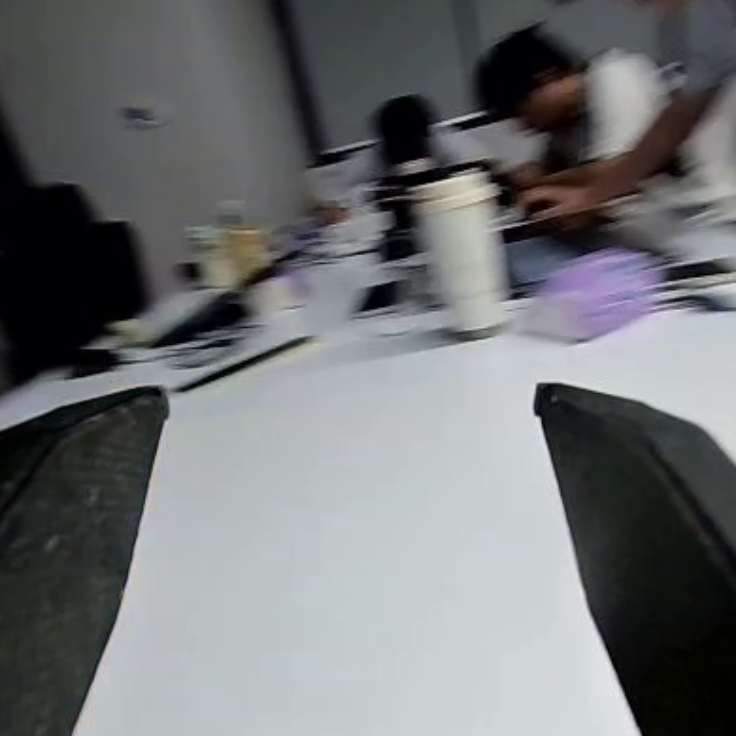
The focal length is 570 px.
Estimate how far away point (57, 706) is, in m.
0.07
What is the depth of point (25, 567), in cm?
6.1
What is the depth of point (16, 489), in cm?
6.3
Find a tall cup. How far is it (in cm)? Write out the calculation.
Position in the image: (453, 206)
Edge pixels: (453, 175), (468, 338)
Apparent size = √((468 − 453)² + (338 − 175)²) = 164 px
Real size ≈ 18.3 cm
Depth = focal length × real size ÷ apparent size = 570 × 18.3 ÷ 164 = 63.6 cm
